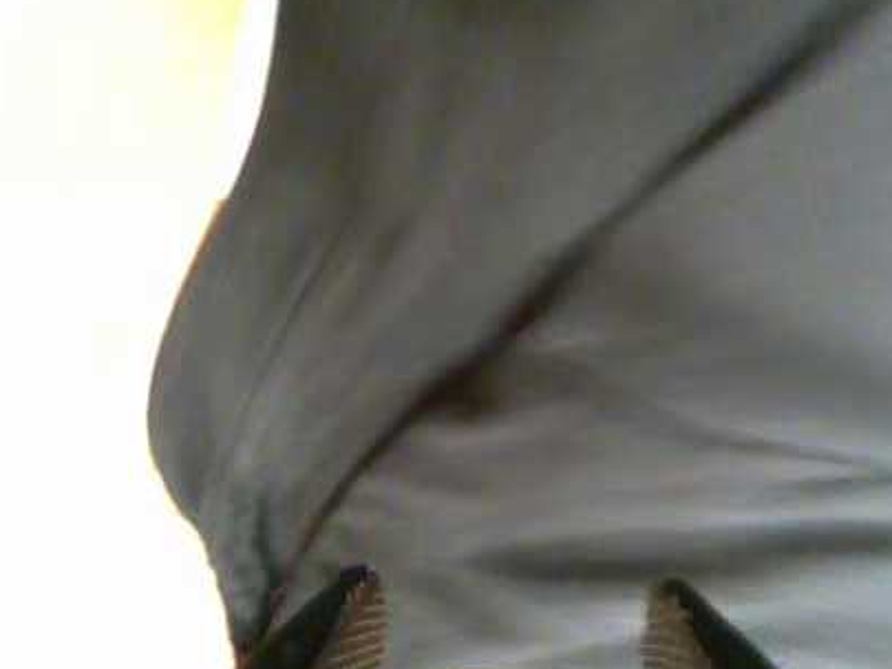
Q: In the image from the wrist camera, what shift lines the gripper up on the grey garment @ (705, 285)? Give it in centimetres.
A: I'd say 3.2 cm right and 2.8 cm up.
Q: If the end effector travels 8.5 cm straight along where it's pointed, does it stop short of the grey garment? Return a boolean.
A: False
